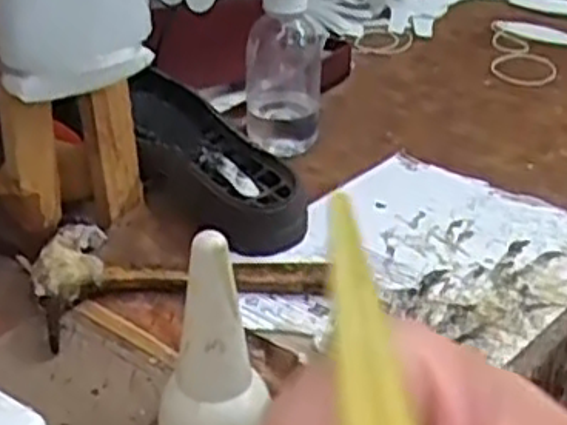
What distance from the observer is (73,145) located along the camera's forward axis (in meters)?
0.745

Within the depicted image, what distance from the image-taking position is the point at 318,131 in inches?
36.73

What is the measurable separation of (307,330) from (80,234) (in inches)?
8.02

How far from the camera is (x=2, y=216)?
72.9 centimetres

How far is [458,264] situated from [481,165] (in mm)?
202

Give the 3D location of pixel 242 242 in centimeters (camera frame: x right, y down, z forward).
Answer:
(-3.3, 2.4, 73.8)

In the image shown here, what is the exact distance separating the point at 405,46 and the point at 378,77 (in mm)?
113

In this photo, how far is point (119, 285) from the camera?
68.4 centimetres

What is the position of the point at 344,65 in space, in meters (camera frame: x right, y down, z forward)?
(0.068, -0.165, 1.033)

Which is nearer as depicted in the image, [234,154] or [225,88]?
[234,154]

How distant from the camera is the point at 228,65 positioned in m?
1.020

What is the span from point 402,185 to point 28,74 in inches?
13.71

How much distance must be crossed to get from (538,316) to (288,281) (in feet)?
0.595

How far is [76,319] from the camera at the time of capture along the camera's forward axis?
0.669 m

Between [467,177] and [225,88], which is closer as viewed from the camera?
[467,177]

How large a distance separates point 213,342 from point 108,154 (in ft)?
0.915

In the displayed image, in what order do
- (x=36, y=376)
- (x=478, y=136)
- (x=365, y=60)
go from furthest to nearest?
(x=365, y=60), (x=478, y=136), (x=36, y=376)

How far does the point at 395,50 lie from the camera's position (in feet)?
3.791

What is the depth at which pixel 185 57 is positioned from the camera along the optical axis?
1027mm

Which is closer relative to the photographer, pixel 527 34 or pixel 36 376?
pixel 36 376

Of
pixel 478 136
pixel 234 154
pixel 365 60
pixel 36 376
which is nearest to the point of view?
pixel 36 376

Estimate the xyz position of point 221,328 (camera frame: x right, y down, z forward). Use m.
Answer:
(-0.035, 0.065, 0.513)

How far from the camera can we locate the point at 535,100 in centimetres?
99.5
